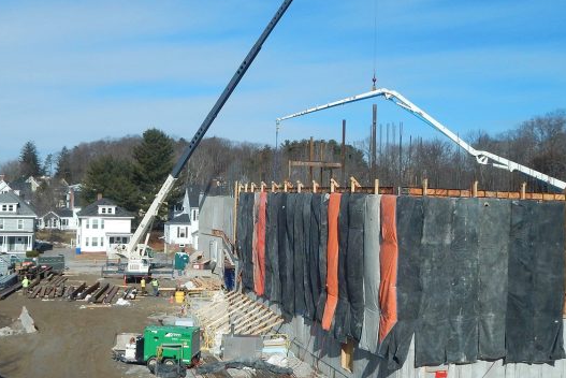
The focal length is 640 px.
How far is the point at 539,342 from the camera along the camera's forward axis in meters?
20.8

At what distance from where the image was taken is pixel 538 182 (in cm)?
3340

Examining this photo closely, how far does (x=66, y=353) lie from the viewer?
86.7 ft

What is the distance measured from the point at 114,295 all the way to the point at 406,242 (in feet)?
81.9

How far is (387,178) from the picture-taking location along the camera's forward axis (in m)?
33.1

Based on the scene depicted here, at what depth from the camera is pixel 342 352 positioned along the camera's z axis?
23.1 m

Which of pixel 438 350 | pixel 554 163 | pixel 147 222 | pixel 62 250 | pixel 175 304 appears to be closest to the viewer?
pixel 438 350

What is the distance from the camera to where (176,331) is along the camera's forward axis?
24.3 metres

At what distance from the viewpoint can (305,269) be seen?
84.7 ft

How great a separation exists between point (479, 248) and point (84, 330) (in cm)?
1973

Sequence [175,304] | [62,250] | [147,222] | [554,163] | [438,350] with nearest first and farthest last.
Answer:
[438,350]
[175,304]
[147,222]
[554,163]
[62,250]

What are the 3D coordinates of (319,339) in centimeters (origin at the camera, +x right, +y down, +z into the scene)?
(136, 580, 2502)

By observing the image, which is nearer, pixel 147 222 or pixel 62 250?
pixel 147 222

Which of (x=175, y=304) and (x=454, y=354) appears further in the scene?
(x=175, y=304)

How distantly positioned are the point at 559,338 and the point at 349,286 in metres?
6.58

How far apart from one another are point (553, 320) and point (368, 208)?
6671 mm

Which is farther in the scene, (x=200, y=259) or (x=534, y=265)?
(x=200, y=259)

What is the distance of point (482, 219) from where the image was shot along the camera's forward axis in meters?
20.1

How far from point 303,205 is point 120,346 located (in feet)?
31.4

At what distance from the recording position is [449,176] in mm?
31194

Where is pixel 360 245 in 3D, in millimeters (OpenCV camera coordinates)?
(2488, 1834, 21238)

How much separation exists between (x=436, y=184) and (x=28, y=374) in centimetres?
1874

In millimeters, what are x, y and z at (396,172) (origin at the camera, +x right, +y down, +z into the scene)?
(5534, -828, 31984)
